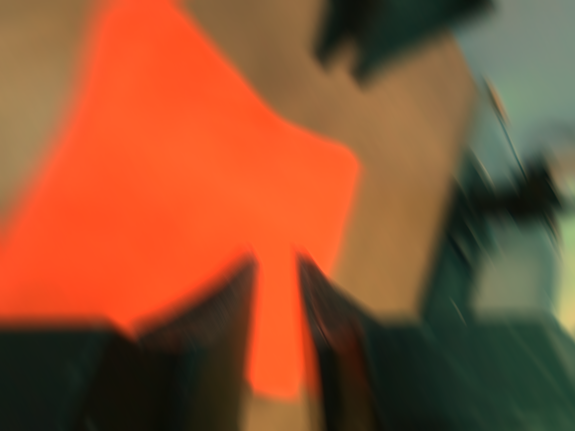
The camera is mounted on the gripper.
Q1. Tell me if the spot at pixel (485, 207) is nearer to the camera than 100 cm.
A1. Yes.

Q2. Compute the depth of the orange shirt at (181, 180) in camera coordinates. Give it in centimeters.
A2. 24.3 cm.

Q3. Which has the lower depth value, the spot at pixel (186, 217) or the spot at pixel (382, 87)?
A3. The spot at pixel (186, 217).

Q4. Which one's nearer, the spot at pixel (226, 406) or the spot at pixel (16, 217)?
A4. The spot at pixel (226, 406).

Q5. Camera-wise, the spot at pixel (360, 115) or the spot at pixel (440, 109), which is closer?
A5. The spot at pixel (360, 115).

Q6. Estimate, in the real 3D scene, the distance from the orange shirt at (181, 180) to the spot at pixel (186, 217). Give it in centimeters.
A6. 2.6 cm.

